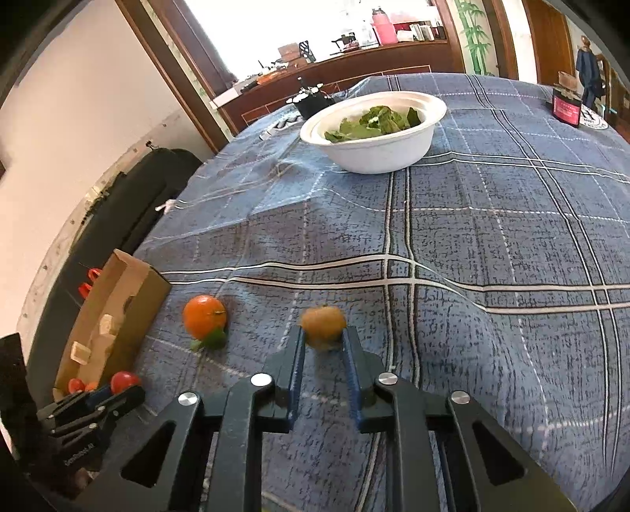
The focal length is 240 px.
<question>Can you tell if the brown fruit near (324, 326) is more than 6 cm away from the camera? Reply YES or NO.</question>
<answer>YES.</answer>
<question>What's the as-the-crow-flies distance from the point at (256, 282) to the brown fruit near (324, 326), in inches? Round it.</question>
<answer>4 in or so.</answer>
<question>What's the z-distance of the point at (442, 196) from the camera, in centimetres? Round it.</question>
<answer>The depth is 17 cm.</answer>
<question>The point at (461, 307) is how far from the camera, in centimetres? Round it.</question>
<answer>I'd estimate 10 cm.</answer>
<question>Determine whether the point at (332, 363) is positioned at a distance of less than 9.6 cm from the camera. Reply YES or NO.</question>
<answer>NO.</answer>
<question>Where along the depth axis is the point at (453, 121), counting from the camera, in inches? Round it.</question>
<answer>Around 10 in.</answer>
